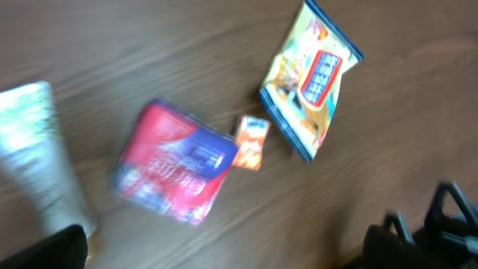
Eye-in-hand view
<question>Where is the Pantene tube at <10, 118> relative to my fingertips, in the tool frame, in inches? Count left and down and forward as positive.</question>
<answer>[9.0, 1.0, 7.8]</answer>
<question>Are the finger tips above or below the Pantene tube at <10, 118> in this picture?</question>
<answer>Below</answer>
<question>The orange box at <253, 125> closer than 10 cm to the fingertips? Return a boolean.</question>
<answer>False</answer>
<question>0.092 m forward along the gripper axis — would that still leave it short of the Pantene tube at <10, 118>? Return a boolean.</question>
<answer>True</answer>
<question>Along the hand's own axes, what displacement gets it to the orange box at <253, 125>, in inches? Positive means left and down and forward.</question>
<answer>[-2.0, 2.8, 11.5]</answer>
